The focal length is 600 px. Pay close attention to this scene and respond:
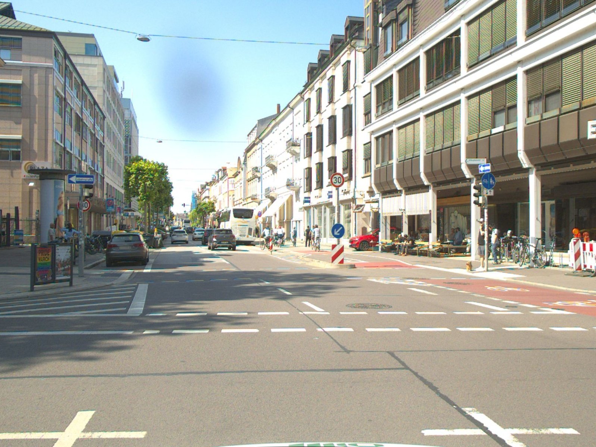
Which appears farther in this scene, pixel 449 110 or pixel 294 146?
pixel 294 146

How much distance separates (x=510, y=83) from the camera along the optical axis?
2438 cm

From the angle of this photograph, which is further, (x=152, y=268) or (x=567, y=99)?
(x=152, y=268)

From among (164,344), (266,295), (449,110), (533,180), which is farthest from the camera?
(449,110)

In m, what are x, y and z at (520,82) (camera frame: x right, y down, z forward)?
(8.66, -5.24, 23.32)

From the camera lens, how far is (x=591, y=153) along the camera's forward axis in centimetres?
2005

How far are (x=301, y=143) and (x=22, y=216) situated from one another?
2777cm

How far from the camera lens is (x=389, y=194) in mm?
38730

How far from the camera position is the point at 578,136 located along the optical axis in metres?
20.0

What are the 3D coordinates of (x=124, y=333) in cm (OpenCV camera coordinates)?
(-242, 147, 843)

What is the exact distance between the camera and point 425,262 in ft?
88.8

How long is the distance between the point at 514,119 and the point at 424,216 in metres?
16.5

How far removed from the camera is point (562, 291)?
15.1 meters

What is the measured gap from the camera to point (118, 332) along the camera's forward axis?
848 cm

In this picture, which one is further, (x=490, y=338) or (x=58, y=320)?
(x=58, y=320)

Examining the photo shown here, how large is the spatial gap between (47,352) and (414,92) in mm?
29597

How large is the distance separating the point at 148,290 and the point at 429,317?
780cm

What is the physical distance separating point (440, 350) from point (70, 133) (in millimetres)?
58993

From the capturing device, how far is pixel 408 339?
7905 mm

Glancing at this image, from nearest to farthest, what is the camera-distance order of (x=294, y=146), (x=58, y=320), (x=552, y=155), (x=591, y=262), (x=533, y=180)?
(x=58, y=320), (x=591, y=262), (x=552, y=155), (x=533, y=180), (x=294, y=146)

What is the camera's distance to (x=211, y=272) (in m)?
21.7

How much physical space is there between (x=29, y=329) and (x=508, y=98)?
21.0 m

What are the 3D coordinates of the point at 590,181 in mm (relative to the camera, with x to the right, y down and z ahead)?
(11810, -1613, 24166)
